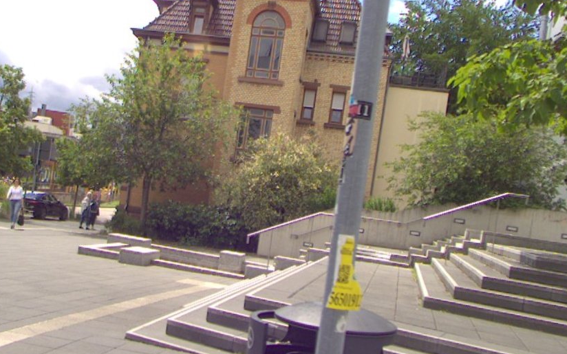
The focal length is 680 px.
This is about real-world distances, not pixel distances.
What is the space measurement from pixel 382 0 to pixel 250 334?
16.8ft

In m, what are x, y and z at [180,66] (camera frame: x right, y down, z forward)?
(-4.07, -4.16, 26.42)

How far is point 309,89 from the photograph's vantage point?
30244mm

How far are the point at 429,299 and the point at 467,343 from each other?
1.88m

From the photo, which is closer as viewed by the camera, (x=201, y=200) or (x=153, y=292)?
(x=153, y=292)

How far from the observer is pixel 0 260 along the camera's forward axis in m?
12.4

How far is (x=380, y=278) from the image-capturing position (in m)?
11.5

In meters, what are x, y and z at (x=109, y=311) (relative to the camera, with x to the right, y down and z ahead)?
(-2.16, 1.61, 8.17)

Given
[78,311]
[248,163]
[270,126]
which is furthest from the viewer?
[270,126]

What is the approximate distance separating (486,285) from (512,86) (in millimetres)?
2857

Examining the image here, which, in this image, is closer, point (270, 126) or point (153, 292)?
point (153, 292)

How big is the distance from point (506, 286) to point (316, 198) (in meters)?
15.9

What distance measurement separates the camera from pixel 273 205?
28420mm

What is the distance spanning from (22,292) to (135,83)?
17036 millimetres

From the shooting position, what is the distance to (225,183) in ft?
93.9

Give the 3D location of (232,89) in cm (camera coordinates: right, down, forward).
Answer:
(-220, -356, 2874)

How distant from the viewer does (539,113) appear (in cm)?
906

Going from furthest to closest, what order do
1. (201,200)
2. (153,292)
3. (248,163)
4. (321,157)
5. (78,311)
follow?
(201,200)
(321,157)
(248,163)
(153,292)
(78,311)

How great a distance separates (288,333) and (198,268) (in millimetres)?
9087

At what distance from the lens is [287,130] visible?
28.5m

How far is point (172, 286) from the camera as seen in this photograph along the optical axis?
12.0m

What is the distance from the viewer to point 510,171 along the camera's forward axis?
71.8ft

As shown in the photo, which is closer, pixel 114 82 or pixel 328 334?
pixel 328 334
